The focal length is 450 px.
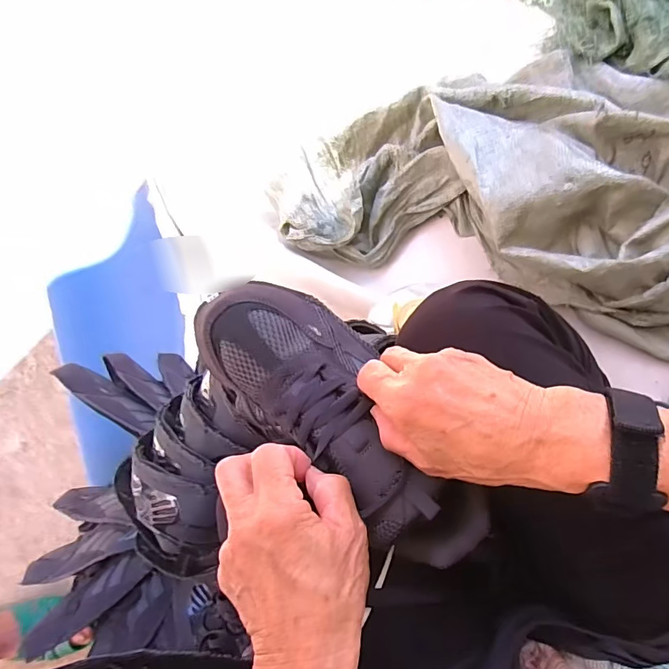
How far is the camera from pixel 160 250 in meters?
0.91

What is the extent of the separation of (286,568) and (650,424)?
18.7cm

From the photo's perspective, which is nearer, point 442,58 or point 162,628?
point 162,628

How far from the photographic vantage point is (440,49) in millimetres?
940

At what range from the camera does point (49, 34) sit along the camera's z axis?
137.0 centimetres

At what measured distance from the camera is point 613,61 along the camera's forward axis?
2.515 ft

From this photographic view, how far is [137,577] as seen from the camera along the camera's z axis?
627mm

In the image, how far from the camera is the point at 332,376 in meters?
0.31

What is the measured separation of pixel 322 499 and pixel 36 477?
2.826 ft

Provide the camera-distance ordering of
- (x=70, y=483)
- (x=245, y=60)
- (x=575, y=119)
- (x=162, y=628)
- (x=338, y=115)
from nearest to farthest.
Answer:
(x=162, y=628)
(x=575, y=119)
(x=70, y=483)
(x=338, y=115)
(x=245, y=60)

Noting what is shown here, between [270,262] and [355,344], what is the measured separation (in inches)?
24.09

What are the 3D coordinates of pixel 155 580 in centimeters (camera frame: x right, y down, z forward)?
(-24.2, 34.5, 62.5)

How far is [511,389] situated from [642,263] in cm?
48.2

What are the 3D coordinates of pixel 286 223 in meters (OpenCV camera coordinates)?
(-0.068, -0.175, 0.798)

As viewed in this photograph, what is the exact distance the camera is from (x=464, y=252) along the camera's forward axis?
769 mm

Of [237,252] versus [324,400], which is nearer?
[324,400]

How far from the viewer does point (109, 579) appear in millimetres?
624

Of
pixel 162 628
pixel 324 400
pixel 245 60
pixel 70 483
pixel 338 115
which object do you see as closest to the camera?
pixel 324 400

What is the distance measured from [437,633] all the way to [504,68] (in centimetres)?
94.1

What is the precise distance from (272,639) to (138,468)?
312mm

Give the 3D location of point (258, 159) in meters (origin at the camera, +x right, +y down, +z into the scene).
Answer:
(-0.131, -0.325, 0.953)

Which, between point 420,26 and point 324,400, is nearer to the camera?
point 324,400

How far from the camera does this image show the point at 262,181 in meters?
0.94
